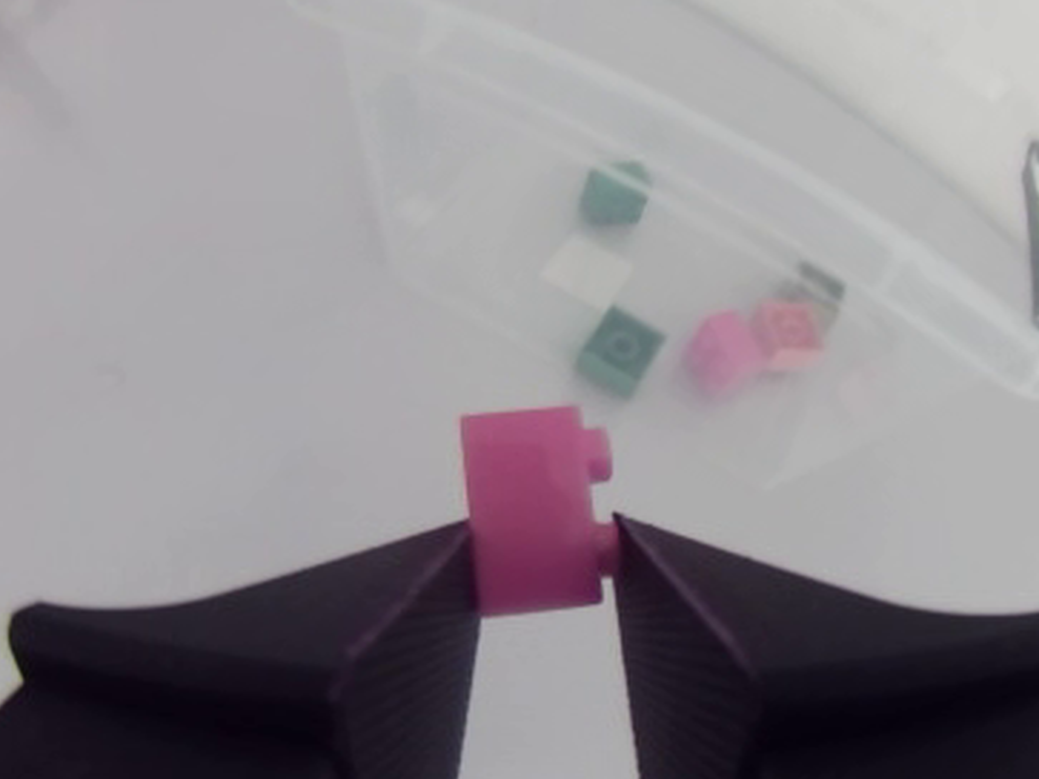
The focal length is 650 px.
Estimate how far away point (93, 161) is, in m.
0.337
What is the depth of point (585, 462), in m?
0.098
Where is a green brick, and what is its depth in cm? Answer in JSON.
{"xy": [619, 196], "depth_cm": 19.8}
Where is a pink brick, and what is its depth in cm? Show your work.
Location: (536, 511)
Edge pixels: (532, 411), (548, 608)
Size in the image = sqrt((548 - 532)**2 + (608 - 411)**2) = 198 px
Actual size ~ 3.0 cm
Depth = focal length * actual size / size in the image = 650 * 3.0 / 198 = 9.8 cm
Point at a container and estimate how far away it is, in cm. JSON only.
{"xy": [419, 167], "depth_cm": 23.9}
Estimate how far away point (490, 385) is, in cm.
30.6
